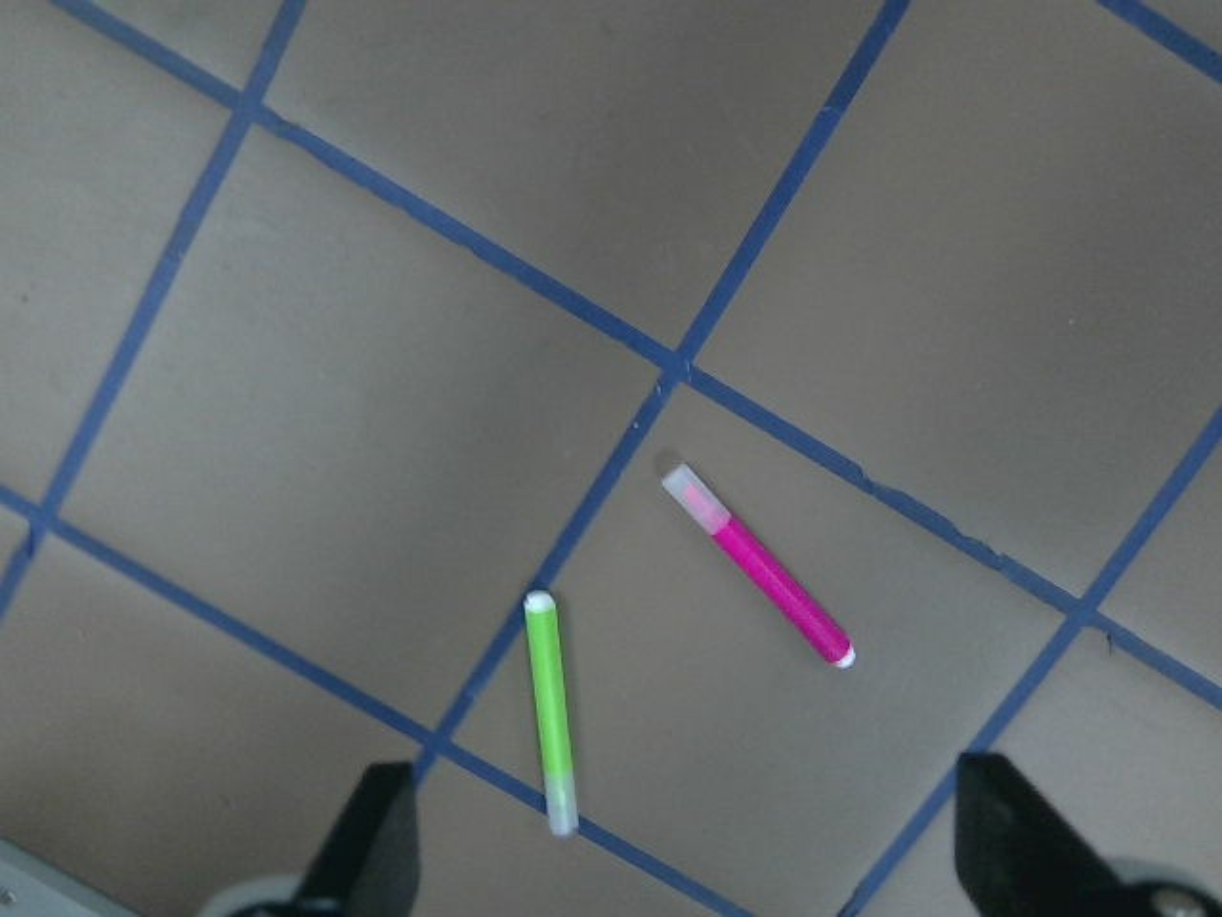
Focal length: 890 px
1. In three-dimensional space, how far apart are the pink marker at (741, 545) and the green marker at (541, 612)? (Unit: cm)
About 10.5cm
